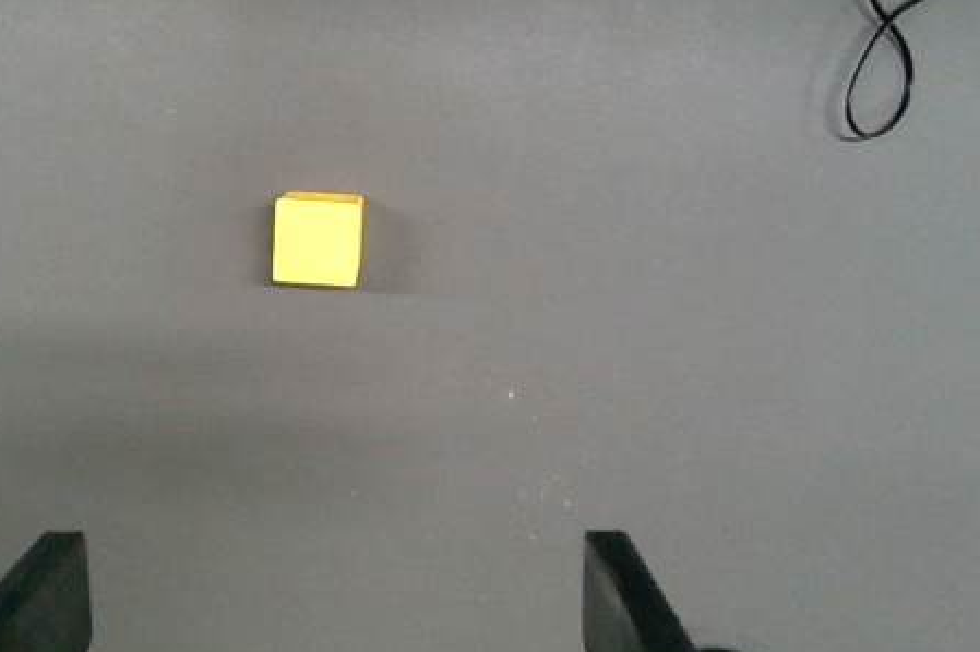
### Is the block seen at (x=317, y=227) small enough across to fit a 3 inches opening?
Yes

